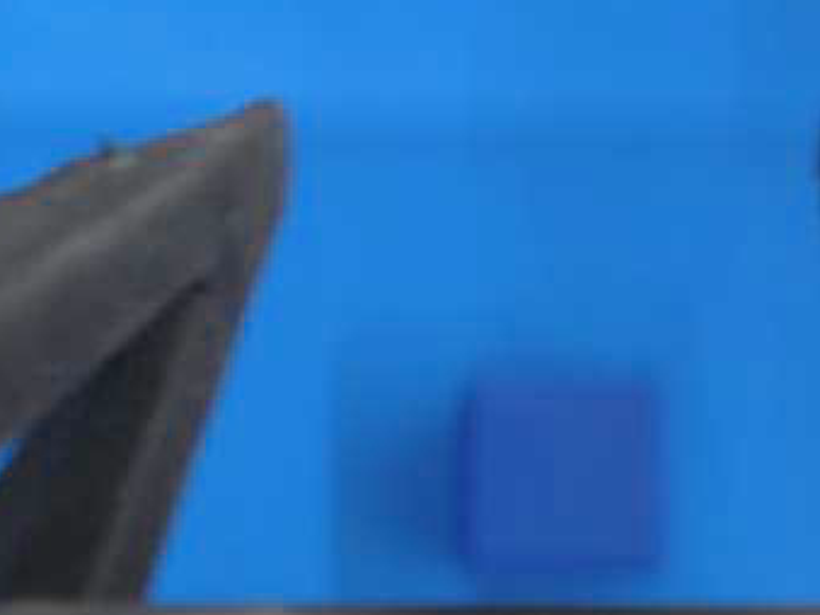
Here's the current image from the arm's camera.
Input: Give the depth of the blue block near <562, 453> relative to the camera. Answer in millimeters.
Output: Around 289 mm
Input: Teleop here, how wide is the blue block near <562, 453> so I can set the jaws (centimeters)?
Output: Around 4 cm
